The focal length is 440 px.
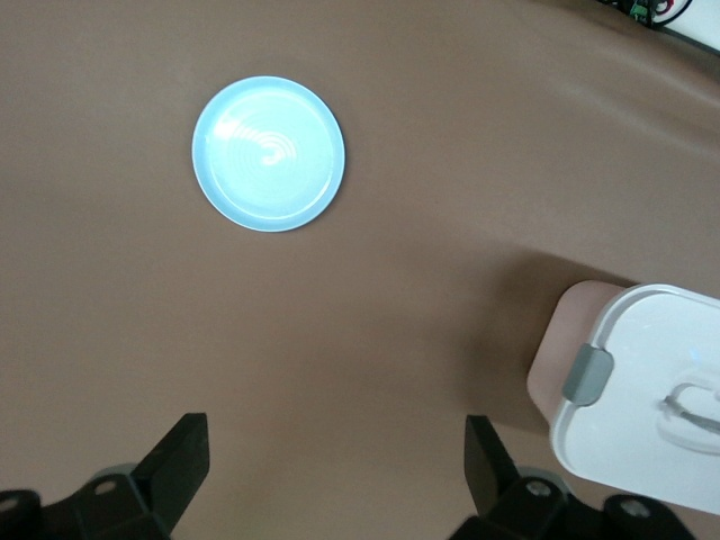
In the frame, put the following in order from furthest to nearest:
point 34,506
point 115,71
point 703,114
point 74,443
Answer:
point 74,443
point 703,114
point 115,71
point 34,506

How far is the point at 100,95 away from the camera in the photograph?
0.525m

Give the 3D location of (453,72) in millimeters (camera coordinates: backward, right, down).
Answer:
(-543, 113, -253)

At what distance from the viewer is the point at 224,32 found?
1.706 ft

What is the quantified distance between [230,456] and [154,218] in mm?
349

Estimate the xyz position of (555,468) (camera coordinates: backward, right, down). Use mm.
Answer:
(-662, 293, 297)

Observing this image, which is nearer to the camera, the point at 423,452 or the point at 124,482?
the point at 124,482

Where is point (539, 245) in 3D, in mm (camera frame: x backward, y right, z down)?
(-592, 239, -40)

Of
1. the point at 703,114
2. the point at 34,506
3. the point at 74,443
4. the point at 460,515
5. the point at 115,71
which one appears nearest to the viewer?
the point at 34,506

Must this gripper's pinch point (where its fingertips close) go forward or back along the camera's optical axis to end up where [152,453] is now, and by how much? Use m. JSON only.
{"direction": "back", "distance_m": 0.043}

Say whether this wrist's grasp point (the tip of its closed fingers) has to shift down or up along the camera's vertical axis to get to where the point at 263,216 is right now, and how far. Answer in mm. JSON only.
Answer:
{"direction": "up", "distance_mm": 137}

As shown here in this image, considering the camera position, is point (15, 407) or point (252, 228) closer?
point (252, 228)

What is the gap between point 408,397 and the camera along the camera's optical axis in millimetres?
625

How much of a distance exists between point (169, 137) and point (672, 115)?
0.648 metres

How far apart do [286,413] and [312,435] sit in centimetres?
5.1

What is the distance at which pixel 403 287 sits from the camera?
1.946ft

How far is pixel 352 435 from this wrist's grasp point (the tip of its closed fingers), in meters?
0.498

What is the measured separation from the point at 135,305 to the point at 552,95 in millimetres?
610

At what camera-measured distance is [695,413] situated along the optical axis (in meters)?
0.484

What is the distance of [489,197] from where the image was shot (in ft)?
1.889

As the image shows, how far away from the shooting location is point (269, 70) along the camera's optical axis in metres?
0.531

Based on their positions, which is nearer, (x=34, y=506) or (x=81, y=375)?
(x=34, y=506)

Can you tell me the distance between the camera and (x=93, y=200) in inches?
21.57

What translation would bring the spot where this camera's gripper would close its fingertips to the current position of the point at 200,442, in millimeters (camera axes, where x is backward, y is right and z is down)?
(19, -44, -6)

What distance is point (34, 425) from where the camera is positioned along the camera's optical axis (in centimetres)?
60.1

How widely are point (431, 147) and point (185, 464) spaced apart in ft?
1.645

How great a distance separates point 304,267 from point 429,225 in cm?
17.4
